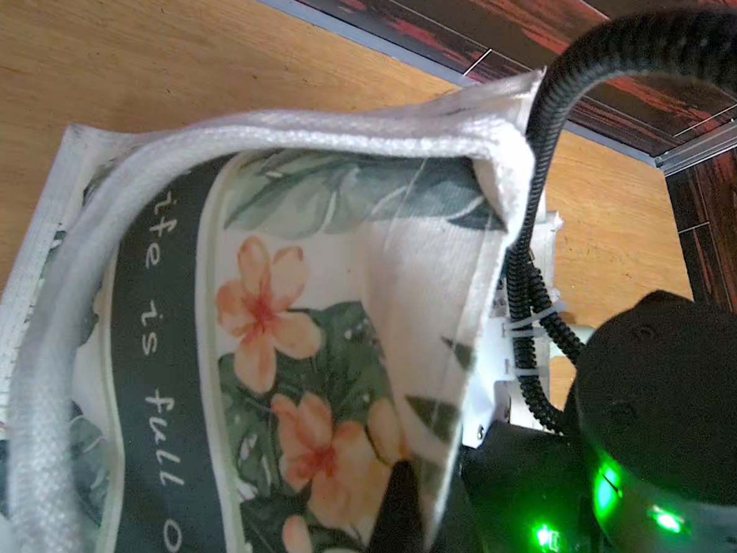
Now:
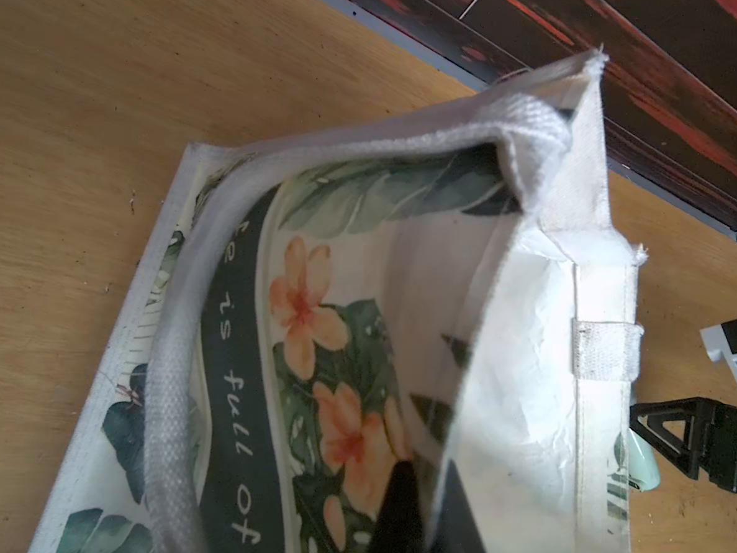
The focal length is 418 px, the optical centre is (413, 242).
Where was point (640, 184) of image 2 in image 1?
hidden
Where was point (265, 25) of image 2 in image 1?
out of view
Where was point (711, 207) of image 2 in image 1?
[627, 136]
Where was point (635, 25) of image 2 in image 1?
out of view
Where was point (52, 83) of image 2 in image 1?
out of view
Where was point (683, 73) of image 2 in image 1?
out of view
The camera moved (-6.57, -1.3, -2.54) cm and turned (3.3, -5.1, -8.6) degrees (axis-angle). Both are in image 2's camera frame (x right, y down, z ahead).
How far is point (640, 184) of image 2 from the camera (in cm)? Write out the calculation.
Match in image 1: hidden, so can't triangulate
Depth ≈ 69.4 cm
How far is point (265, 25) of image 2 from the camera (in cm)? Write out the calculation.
Match in image 1: out of view, so can't triangulate
Depth ≈ 39.6 cm
